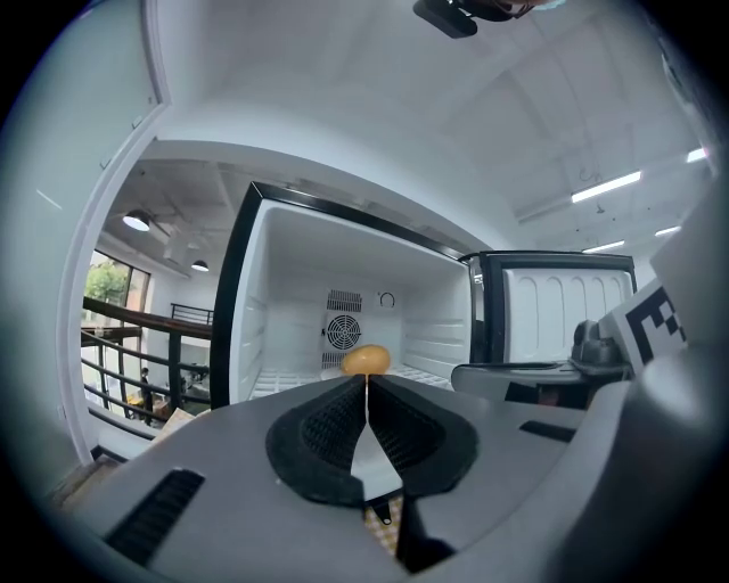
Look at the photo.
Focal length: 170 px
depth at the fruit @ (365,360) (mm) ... 274
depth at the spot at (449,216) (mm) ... 1721
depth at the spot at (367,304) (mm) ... 448
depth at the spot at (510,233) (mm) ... 2727
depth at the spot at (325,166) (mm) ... 1119
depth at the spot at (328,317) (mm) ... 398
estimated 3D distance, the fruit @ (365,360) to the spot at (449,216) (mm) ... 1961
